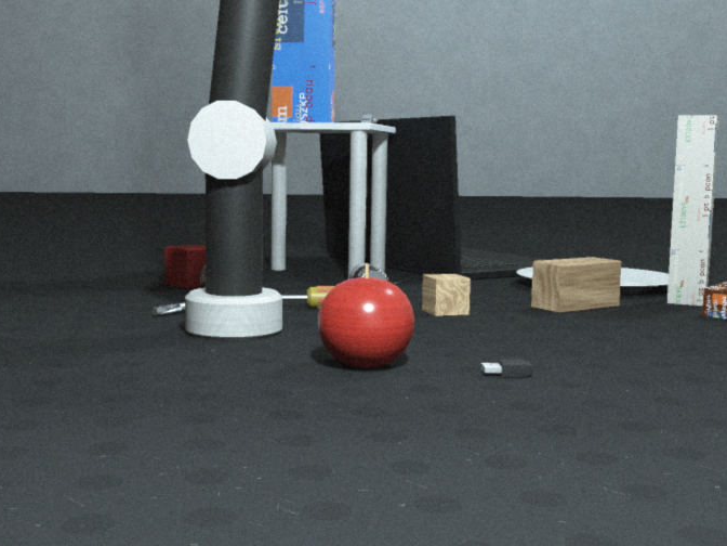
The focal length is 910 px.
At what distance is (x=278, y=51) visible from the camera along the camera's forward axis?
1.093 m

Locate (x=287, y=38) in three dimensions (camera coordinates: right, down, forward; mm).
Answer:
(-92, -283, 1091)

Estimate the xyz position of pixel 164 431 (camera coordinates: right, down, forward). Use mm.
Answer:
(-109, 87, 496)

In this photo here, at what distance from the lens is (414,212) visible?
3.943 ft

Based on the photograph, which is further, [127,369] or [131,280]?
[131,280]

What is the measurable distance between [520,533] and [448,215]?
2.606ft

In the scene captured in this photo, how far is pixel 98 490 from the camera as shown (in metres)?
0.407

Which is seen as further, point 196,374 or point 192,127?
point 192,127

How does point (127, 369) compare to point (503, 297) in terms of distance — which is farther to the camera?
point (503, 297)

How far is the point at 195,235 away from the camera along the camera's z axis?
175.8cm

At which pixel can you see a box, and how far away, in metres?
(692, 208), 0.973 metres

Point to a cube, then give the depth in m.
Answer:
[446, 295], 0.889 m

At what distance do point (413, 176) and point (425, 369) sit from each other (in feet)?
1.876

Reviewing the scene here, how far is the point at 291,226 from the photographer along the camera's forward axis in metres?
2.029

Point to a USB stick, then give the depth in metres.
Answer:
(509, 367), 0.635 metres

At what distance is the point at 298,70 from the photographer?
43.10 inches

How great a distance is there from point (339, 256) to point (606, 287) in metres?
0.524

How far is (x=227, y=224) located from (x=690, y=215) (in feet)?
1.689

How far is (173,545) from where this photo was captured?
35.1 centimetres

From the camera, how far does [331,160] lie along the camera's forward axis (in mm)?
1362
